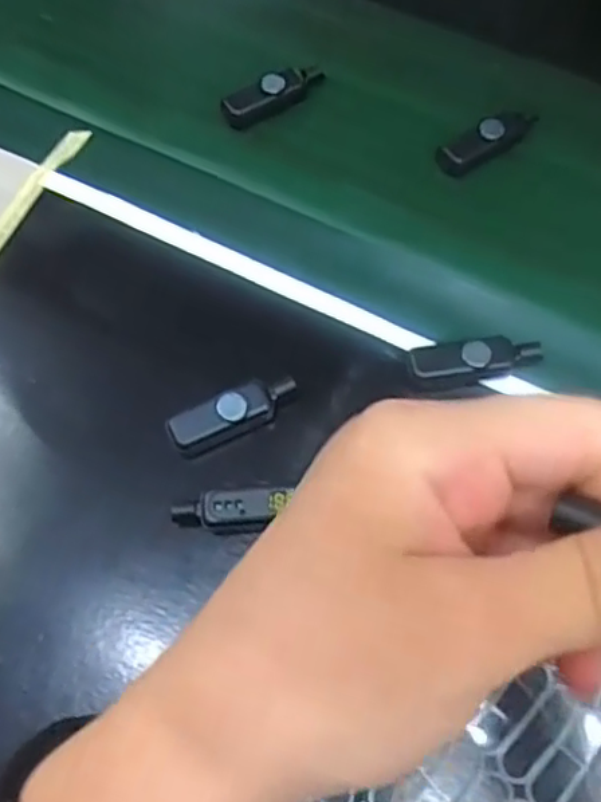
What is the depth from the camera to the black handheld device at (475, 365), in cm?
33.5
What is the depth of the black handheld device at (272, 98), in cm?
41.1
